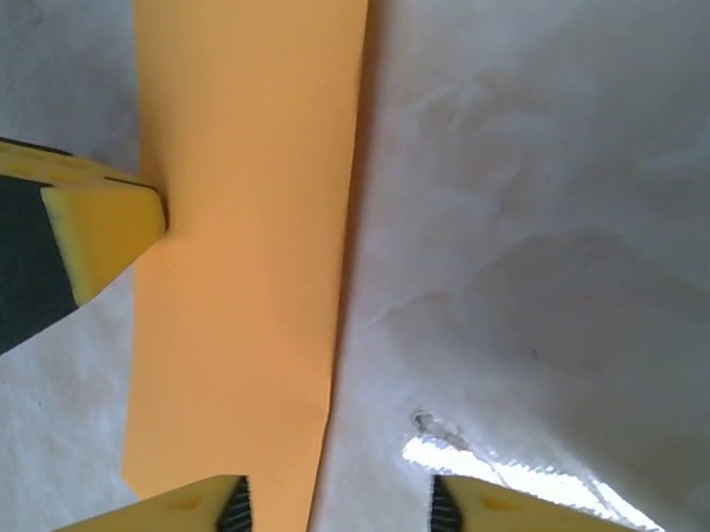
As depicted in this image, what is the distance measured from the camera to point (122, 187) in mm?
163

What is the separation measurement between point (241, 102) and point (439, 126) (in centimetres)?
6.3

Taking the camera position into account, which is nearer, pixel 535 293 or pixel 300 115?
pixel 535 293

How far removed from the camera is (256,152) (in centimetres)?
14.9

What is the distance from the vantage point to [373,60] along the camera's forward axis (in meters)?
0.123

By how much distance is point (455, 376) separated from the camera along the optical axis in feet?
0.384

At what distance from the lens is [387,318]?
12.7cm

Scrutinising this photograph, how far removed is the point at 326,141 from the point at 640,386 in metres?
0.085

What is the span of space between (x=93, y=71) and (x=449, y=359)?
0.169 metres

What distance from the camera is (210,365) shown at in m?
0.172

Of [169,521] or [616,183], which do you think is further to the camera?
[616,183]

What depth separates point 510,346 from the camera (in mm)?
109

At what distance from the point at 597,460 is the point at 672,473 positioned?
1.2 cm

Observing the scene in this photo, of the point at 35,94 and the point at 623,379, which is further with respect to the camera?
the point at 35,94

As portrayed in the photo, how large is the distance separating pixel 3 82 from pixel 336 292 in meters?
0.218

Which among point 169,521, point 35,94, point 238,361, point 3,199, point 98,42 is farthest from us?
point 35,94

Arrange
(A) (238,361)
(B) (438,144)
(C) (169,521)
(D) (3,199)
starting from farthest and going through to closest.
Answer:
(A) (238,361) → (D) (3,199) → (B) (438,144) → (C) (169,521)

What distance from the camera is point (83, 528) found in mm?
69

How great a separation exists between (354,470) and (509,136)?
8.9 cm

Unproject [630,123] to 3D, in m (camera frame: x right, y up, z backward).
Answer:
(0.046, 0.024, -0.092)

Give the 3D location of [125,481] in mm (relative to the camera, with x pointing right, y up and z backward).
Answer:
(-96, -90, -218)

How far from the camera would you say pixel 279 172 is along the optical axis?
0.472ft

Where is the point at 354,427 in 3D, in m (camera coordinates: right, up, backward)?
(0.000, -0.041, -0.136)
